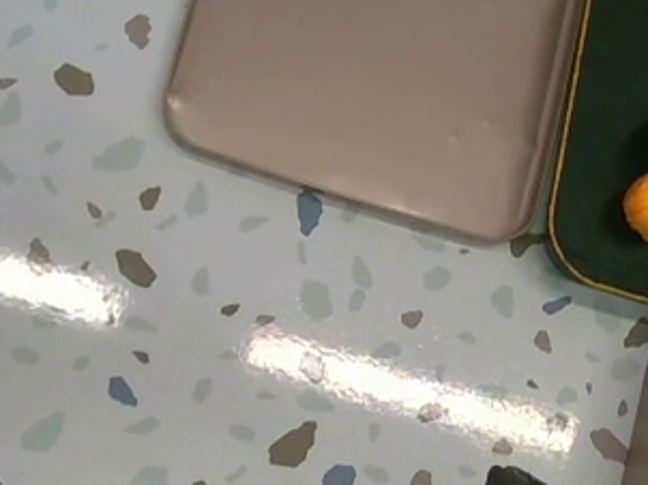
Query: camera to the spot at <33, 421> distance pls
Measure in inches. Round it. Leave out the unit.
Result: 14
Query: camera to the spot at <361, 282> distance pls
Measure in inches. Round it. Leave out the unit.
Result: 16
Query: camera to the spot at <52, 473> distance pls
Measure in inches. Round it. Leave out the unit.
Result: 14
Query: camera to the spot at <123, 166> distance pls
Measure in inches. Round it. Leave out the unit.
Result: 15
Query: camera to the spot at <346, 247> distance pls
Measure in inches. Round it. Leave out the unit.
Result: 16
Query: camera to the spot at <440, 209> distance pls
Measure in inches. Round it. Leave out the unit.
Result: 16
